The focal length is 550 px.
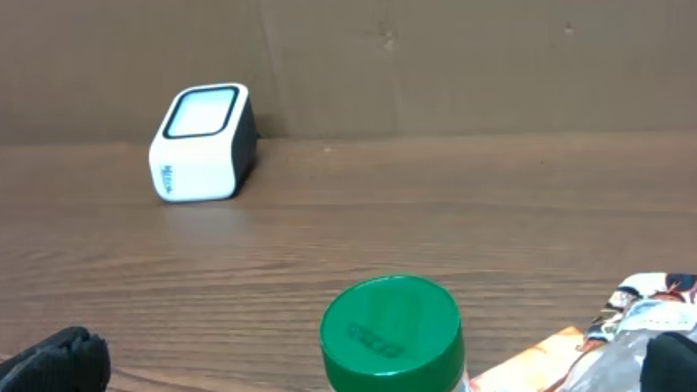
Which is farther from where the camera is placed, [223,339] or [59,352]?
[223,339]

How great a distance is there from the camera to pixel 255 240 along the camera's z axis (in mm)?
499

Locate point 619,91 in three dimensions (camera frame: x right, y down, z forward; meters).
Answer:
(0.289, -0.112, 0.554)

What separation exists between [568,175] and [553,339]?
24.8 cm

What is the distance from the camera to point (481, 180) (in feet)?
1.734

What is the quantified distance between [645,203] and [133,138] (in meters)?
0.665

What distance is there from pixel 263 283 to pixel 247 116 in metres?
0.233

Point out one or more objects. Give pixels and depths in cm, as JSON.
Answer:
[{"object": "white barcode scanner", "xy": [203, 139], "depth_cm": 56.5}, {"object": "green lid", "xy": [391, 361], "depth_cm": 23.6}]

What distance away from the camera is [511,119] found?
0.607 meters

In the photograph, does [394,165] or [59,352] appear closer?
[59,352]

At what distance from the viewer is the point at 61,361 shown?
0.089m

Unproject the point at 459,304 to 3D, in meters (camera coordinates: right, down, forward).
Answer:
(0.079, 0.075, 0.382)

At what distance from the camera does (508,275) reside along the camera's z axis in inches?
15.66

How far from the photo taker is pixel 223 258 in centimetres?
48.3

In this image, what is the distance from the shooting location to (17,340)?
43.0 centimetres

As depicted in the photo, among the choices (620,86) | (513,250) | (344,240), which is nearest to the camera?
(513,250)

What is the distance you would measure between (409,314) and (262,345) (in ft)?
0.515

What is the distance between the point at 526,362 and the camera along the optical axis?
29.5 cm
